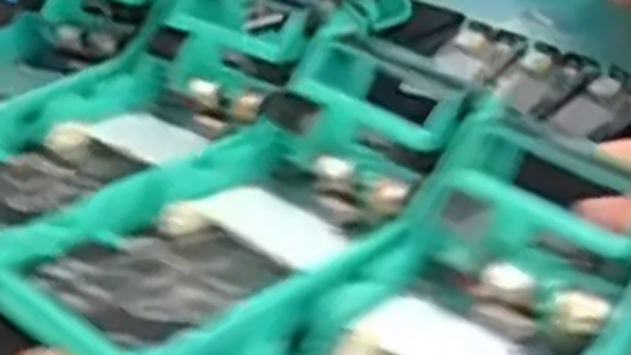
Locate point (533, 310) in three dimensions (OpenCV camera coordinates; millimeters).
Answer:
(71, 43, 356)

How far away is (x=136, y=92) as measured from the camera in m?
0.465

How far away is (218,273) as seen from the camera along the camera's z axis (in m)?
0.356

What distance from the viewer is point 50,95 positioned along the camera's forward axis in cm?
44.6

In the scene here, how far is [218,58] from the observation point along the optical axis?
0.449 meters

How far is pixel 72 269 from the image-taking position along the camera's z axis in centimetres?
34.5

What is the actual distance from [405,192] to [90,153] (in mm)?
123

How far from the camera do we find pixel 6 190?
0.392 metres

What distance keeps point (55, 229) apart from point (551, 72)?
0.665 meters

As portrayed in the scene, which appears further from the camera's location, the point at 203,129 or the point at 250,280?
the point at 203,129

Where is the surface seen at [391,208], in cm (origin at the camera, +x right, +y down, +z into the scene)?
(2.6, 1.1, 38.2)

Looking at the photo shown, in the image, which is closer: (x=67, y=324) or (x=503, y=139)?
(x=67, y=324)

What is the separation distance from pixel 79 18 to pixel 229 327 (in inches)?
9.29

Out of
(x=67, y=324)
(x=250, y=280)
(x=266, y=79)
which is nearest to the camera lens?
(x=67, y=324)

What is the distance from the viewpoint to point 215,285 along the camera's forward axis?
350 millimetres

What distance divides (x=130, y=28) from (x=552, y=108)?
51.3 cm

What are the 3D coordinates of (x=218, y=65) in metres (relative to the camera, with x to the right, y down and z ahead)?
(-0.039, -0.045, 0.449)

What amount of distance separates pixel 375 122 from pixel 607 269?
0.331 ft

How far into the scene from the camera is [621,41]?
1.324 metres

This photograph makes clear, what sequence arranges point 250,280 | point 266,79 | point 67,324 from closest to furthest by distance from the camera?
point 67,324 → point 250,280 → point 266,79

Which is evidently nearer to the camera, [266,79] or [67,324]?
[67,324]

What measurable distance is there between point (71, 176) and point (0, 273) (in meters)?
0.082

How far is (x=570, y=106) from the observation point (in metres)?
0.910
